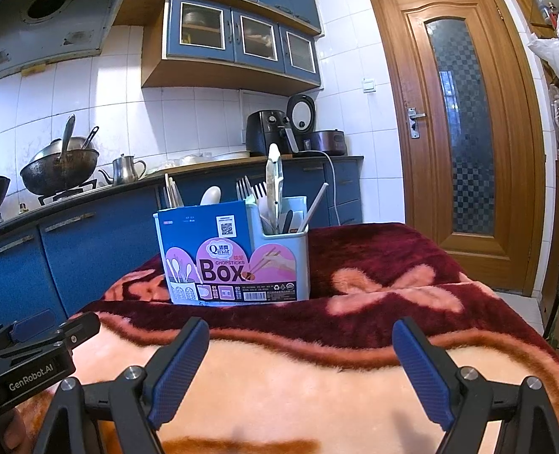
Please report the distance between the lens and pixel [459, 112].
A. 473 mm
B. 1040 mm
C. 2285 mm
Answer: B. 1040 mm
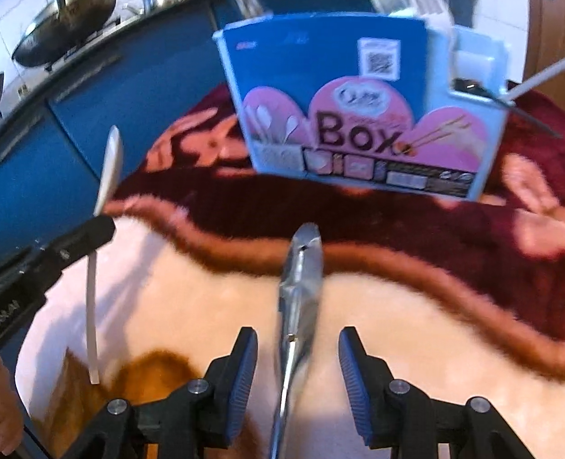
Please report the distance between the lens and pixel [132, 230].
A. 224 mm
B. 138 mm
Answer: A. 224 mm
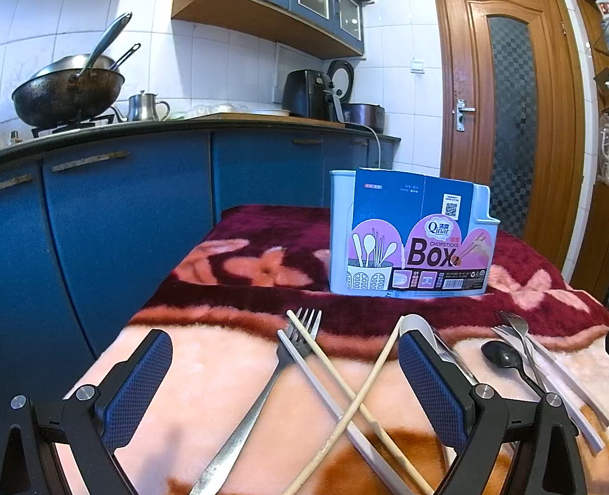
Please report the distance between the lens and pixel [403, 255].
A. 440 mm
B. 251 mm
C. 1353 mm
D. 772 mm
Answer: B. 251 mm
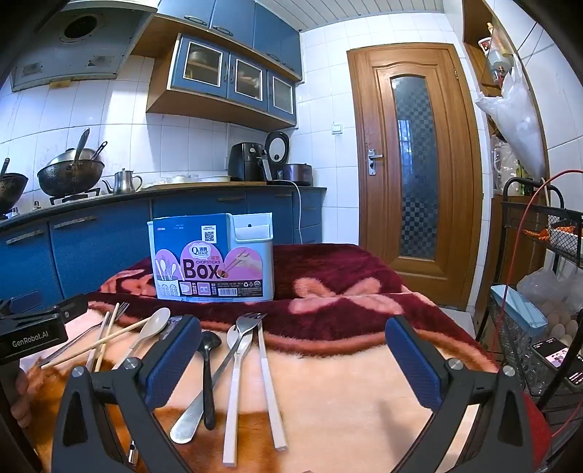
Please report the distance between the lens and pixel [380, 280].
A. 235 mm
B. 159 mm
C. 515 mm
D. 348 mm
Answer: D. 348 mm
